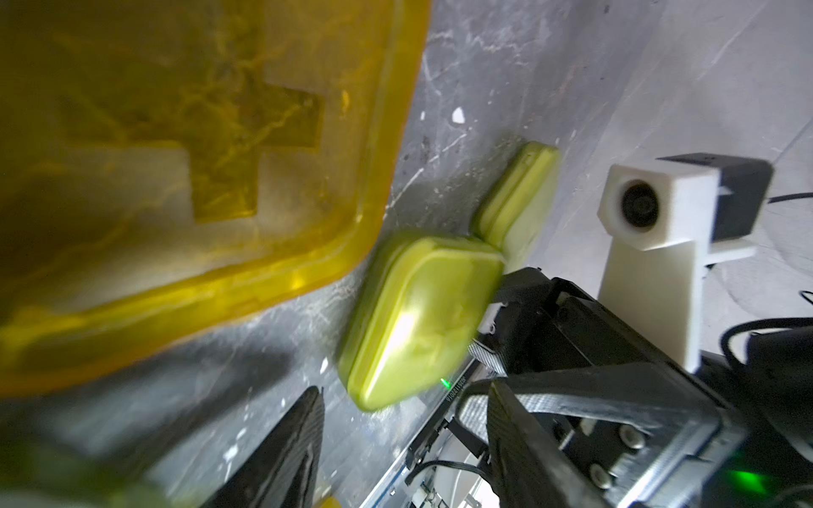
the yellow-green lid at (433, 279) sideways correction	0.4 in to the right
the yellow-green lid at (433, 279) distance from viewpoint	4.1 in
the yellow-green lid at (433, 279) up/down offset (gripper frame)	1.2 in up
